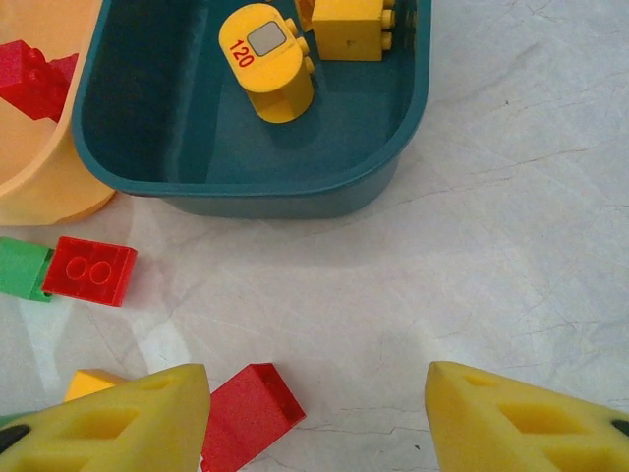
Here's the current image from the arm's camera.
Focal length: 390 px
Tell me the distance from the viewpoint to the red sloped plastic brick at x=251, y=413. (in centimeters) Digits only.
16.0
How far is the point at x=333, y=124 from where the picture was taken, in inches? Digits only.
8.9
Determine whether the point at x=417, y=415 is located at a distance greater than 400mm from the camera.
No.
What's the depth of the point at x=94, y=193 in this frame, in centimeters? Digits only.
22.2
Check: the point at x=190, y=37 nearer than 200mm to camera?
No.
